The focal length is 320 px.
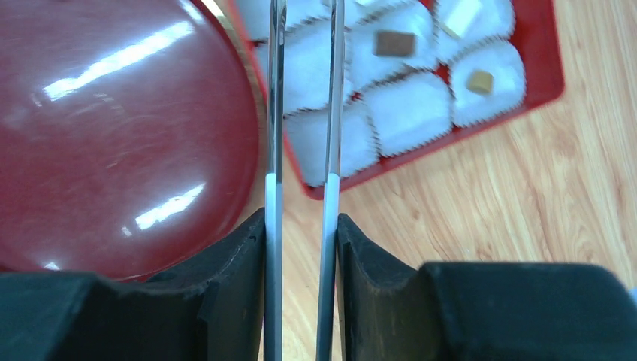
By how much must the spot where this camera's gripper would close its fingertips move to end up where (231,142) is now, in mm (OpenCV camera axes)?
(-71, -51, 147)

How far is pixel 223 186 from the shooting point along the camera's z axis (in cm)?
30.3

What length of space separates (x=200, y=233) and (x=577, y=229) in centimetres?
44.2

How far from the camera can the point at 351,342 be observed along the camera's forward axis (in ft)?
0.31

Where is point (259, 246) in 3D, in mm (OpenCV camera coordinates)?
(-21, 26, 123)

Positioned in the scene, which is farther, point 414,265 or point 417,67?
point 414,265

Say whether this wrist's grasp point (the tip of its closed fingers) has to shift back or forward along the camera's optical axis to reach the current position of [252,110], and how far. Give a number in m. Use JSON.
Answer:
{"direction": "forward", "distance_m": 0.143}

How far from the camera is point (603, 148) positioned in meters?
0.38

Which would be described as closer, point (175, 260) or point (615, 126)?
point (175, 260)

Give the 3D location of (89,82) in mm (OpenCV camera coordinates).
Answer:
(-188, -80, 265)

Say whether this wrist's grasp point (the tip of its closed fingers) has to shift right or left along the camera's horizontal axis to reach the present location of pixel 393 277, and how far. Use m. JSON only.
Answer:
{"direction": "right", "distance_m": 0.024}

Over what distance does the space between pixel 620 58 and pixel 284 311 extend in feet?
1.52

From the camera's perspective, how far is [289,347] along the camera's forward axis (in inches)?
14.02

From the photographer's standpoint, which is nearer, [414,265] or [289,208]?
[289,208]

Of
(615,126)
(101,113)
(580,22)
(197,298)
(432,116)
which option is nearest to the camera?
(197,298)

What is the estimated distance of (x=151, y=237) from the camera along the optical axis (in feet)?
0.99

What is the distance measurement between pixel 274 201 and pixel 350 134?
0.19m

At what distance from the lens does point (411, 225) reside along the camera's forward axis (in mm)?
352

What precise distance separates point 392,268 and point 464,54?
0.29 metres

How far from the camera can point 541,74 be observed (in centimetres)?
29.7

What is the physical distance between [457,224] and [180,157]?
11.81 inches

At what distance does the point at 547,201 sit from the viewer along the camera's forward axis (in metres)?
0.38

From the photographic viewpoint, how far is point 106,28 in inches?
10.22

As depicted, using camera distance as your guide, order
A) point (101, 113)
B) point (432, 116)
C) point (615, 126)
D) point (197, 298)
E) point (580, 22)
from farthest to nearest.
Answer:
point (615, 126)
point (580, 22)
point (432, 116)
point (101, 113)
point (197, 298)

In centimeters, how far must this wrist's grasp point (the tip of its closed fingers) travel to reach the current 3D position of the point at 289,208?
17.6

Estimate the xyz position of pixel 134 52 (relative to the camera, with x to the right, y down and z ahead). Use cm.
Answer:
(-15.1, -10.5, 26.7)

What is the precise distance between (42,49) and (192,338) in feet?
1.00
